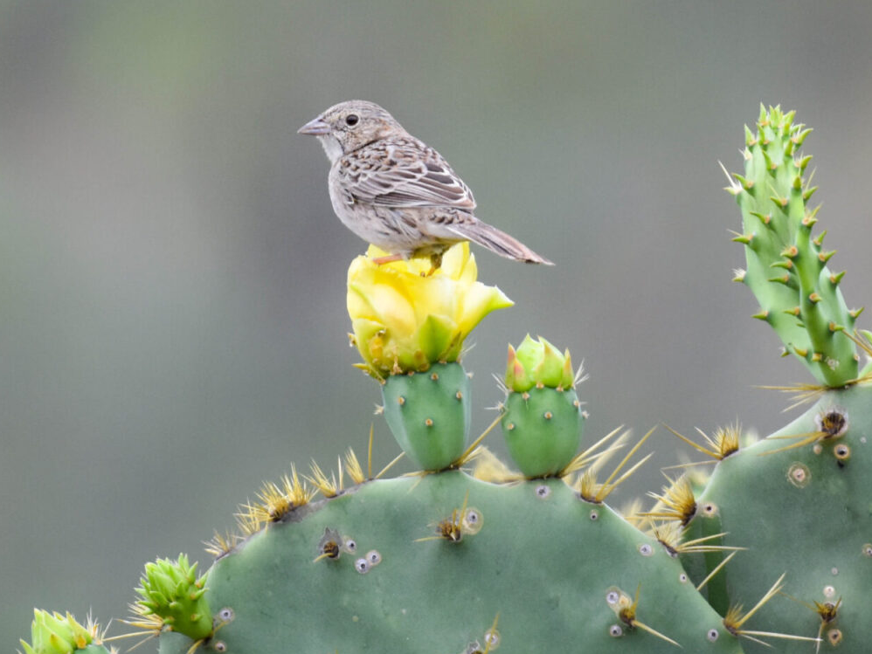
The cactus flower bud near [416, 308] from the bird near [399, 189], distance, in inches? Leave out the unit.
3.4
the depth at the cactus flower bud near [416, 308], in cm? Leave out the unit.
108.1
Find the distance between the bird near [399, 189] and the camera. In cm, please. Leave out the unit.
114.4
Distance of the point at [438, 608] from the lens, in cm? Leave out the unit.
106.9
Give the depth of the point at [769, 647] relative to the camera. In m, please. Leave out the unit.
1.100
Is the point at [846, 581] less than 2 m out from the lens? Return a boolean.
True
